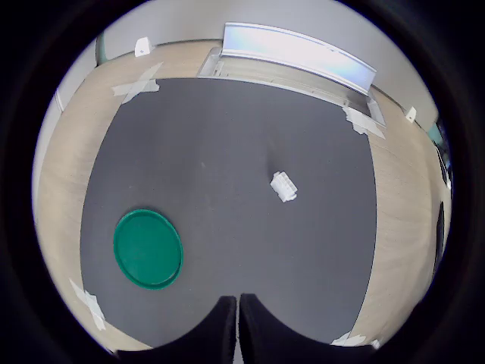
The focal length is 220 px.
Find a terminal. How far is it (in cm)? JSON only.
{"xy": [284, 186], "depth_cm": 20.4}
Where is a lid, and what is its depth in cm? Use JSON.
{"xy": [148, 248], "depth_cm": 19.0}
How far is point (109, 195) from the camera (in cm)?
20.3
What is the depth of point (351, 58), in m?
0.26
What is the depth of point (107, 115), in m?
0.24
